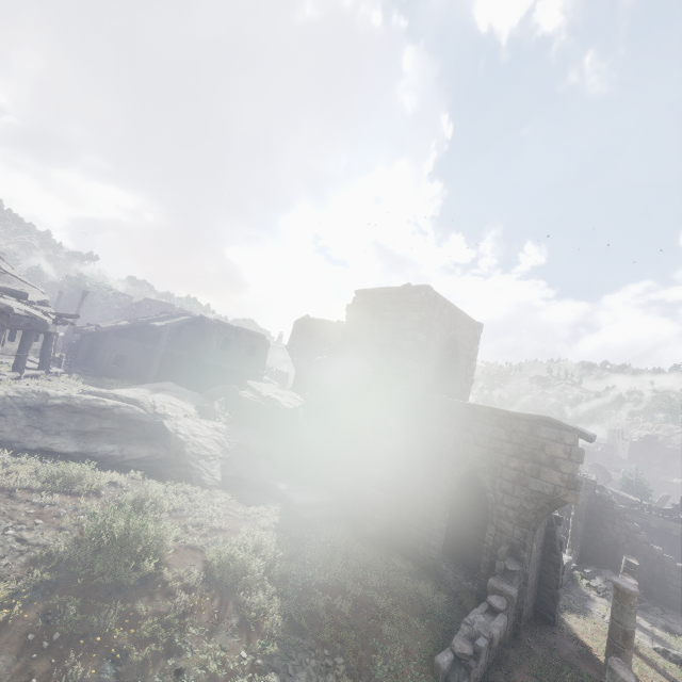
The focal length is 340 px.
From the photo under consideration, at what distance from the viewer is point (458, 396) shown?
56.7ft

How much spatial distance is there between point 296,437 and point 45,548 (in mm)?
11485

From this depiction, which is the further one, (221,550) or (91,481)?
(91,481)

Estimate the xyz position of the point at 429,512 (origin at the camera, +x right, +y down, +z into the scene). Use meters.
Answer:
(3.42, 6.58, 13.12)

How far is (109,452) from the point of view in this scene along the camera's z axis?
1202cm

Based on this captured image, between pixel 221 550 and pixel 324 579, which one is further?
pixel 324 579

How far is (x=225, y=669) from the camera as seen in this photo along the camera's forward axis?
239 inches

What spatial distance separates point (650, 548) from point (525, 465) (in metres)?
17.0

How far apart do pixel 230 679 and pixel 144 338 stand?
23780mm

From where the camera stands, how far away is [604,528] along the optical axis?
21.5 meters

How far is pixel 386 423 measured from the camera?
46.6ft

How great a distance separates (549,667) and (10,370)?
23.5 metres

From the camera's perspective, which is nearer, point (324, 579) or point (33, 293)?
point (324, 579)

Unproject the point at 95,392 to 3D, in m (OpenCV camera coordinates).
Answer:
(-10.15, 2.13, 14.09)

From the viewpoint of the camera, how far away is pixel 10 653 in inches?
207

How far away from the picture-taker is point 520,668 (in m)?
9.05

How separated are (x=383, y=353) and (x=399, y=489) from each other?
18.9ft

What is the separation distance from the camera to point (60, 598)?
6.13 meters

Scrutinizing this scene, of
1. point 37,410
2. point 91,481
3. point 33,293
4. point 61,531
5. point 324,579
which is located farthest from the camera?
point 33,293

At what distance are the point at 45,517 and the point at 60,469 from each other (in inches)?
96.3

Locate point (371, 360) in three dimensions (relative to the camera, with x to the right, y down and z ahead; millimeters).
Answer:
(1393, 904, 15641)

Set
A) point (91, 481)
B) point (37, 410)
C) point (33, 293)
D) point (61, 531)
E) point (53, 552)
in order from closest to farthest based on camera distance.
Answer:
point (53, 552), point (61, 531), point (91, 481), point (37, 410), point (33, 293)

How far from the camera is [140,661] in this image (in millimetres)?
5645
